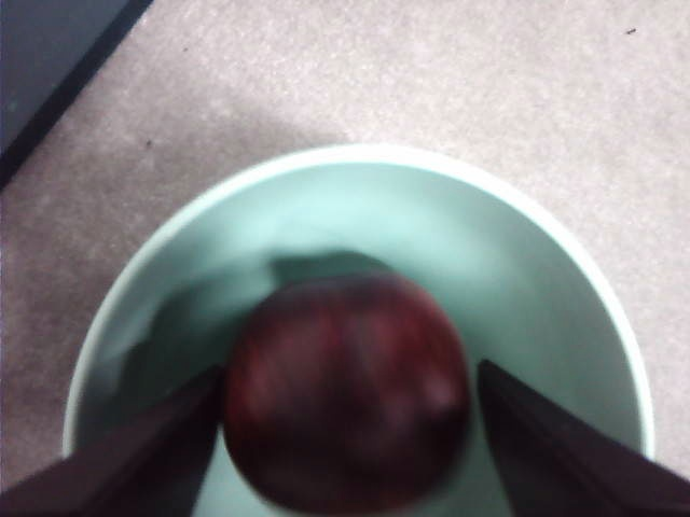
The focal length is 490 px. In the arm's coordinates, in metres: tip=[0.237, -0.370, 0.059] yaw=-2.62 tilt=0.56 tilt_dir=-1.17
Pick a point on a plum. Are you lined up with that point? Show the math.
Plum: at (347, 390)
Where the gripper would land: (357, 376)
Gap right in the image ≈ -0.004 m
Gap up in the image ≈ -0.001 m
Image right, in the arm's axes = (cos(yaw), sin(yaw)) = (cos(-2.62), sin(-2.62)) = (-0.867, -0.498)
Image up, in the arm's axes = (-sin(yaw), cos(yaw)) = (0.498, -0.867)
Move = gap right * image right + gap up * image up = -0.004 * (-0.867, -0.498) + (-0.001) * (0.498, -0.867) = (0.003, 0.003) m
Target = tip + move = (0.237, -0.370) + (0.003, 0.003) = (0.240, -0.367) m
Distance to move = sqrt(0.003^2 + 0.003^2) = 0.004 m
Lined up (within 0.02 m)? 0.004 < 0.02, so yes
